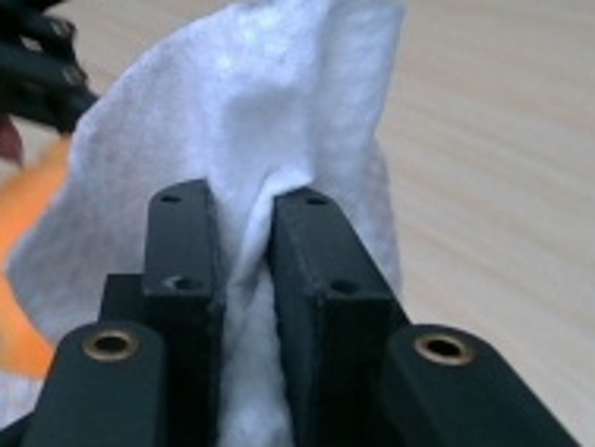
**Question:** I'm checking: point 332,262 further than 0.2 metres from the camera?
**Answer:** Nope.

**Question:** How much is the distance from point 369,4 to point 14,39? I need it in metres.
**Answer:** 0.133 metres.

**Question:** How distant is point 231,429 from point 587,196? I need it in metres.
**Answer:** 0.290 metres.

**Question:** How far into the scene is point 587,196, counting from the camera? I need it in metres.
**Answer:** 0.333 metres.

**Question:** In this picture, how far from the camera is point 231,429? I need it in metres.
**Answer:** 0.079 metres.

**Question:** Point 369,4 is how far from the camera? I need it in metres.
**Answer:** 0.112 metres.

**Question:** In this photo, does point 14,39 lie less than 0.4 metres from the point the shot was taken from?
**Answer:** Yep.

**Question:** Report the point-to-point distance between point 275,272 and point 7,48. I need it in metres.
**Answer:** 0.139 metres.

